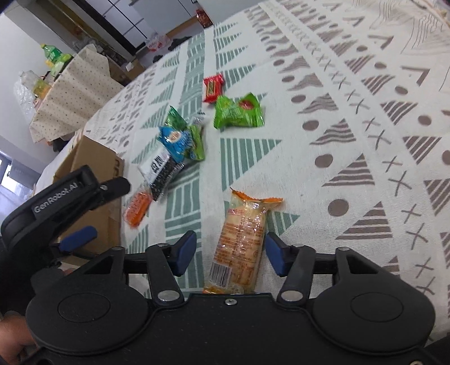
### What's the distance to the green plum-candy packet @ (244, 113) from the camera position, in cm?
23.1

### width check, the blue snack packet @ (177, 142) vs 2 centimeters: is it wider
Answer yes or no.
yes

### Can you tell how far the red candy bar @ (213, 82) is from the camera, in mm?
299

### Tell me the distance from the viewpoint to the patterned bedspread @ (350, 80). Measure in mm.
194

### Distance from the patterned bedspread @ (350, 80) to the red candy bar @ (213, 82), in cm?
20.1

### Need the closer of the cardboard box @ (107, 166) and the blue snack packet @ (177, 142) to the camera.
blue snack packet

